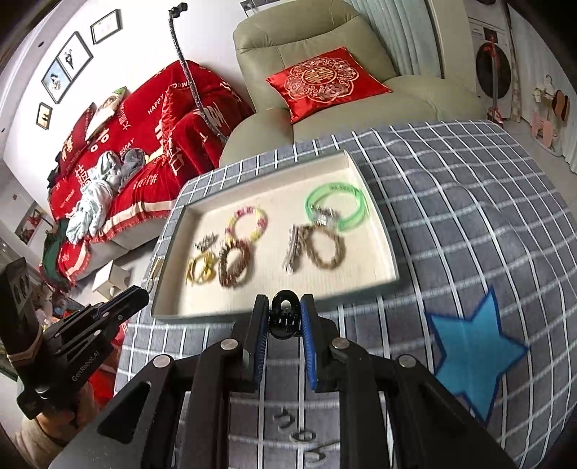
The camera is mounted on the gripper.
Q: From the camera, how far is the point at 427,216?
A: ~21.9 cm.
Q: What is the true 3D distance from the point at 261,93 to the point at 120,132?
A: ~113.2 cm.
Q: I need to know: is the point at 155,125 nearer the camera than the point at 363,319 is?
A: No.
